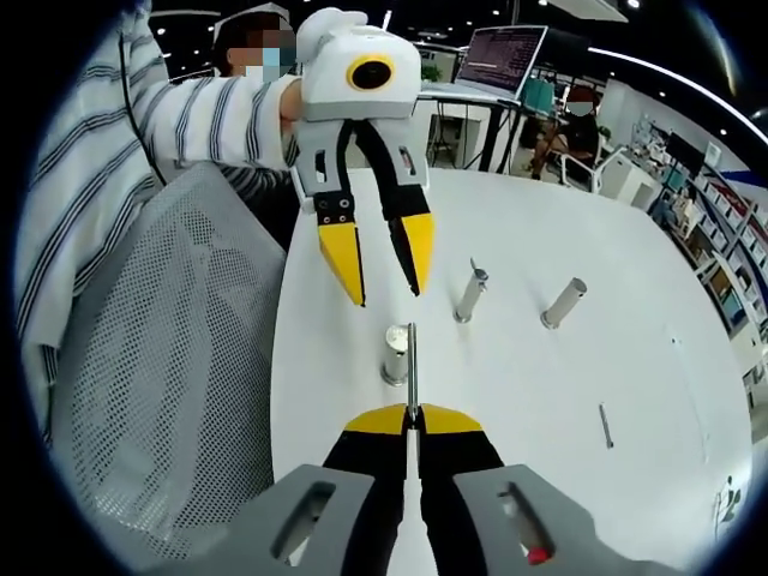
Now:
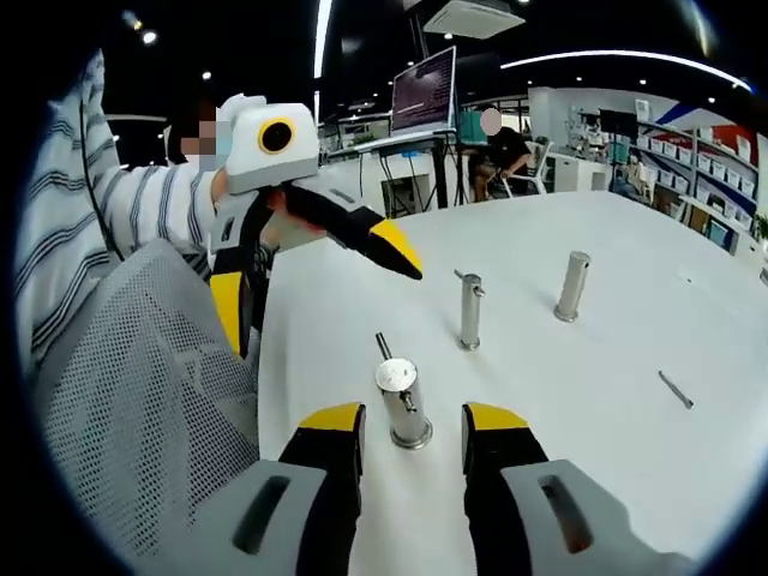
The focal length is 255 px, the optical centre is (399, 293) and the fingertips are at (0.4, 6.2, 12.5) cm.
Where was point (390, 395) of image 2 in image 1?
[391, 349]
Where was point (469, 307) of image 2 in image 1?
[471, 295]
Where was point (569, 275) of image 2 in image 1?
[563, 296]
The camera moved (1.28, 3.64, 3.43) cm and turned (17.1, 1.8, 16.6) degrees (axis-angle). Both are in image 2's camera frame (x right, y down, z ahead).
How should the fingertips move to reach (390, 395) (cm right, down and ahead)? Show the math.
Match in image 1: (391, 349)
Lens distortion: too large to triangulate
Depth ≈ 10.8 cm
Right of the camera ≈ -0.4 cm
Down from the camera ≈ 4.6 cm
From the fingertips = (right, down, depth) - fingertips = (-0.4, 4.6, 10.8) - (0.4, 6.2, 12.5) = (-0.8, -1.6, -1.7) cm
Between the fingers? maybe
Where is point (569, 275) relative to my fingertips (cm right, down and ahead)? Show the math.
Match in image 1: (563, 296)
Lens distortion: too large to triangulate
Depth ≈ 19.1 cm
Right of the camera ≈ 15.2 cm
Down from the camera ≈ -1.6 cm
From the fingertips = (right, down, depth) - fingertips = (15.2, -1.6, 19.1) - (0.4, 6.2, 12.5) = (14.8, -7.8, 6.6) cm
Between the fingers? no
